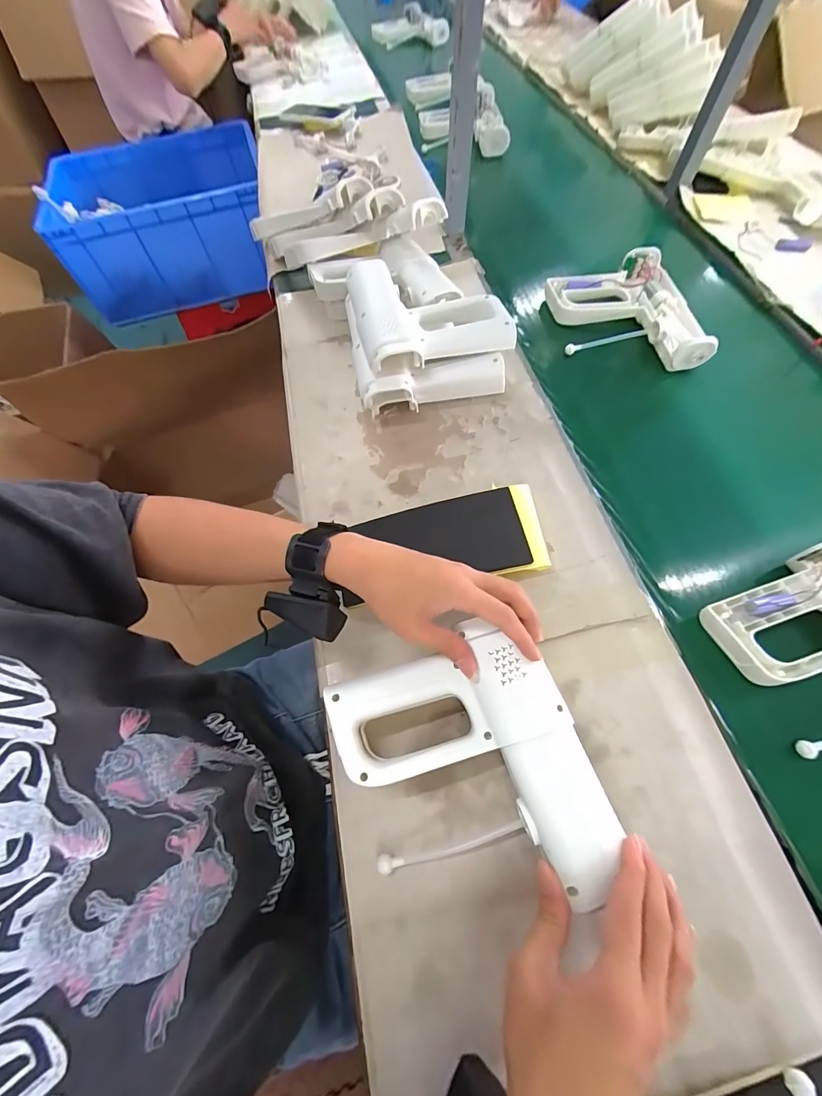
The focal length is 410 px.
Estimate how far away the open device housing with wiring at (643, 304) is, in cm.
59.6
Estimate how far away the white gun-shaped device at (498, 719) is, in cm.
32.5
